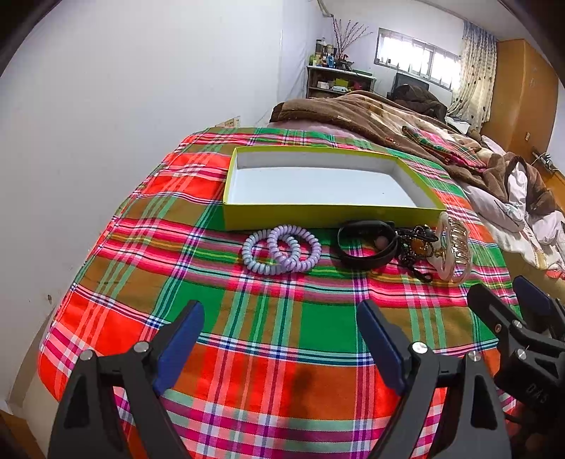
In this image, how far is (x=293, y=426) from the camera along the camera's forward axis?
3.99 inches

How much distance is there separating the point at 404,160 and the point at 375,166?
0.14 metres

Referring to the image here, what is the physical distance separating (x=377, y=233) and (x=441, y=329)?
4.69 inches

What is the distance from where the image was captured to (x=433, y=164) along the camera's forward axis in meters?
0.41

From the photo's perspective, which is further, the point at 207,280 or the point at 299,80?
the point at 299,80

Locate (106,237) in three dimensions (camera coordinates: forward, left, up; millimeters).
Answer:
(206, 213, 6)

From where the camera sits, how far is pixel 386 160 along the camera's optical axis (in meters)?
0.32

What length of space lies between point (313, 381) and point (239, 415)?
0.178 feet

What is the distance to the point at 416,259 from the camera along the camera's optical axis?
197 mm

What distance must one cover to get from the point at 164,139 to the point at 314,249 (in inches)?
38.15

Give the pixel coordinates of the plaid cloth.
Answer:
[275, 318]

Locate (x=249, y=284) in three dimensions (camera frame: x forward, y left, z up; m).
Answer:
(0.179, 0.025, -0.035)

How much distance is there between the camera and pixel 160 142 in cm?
81.2

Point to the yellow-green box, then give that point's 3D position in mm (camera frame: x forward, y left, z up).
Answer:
(318, 217), at (212, -39, 25)

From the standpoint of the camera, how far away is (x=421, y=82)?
1540 mm

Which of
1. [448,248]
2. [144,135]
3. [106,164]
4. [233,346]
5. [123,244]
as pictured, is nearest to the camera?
[233,346]

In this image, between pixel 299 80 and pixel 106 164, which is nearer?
pixel 106 164

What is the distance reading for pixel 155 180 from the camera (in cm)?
28.4

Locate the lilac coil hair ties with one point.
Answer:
(281,253)

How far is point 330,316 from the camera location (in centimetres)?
16.1
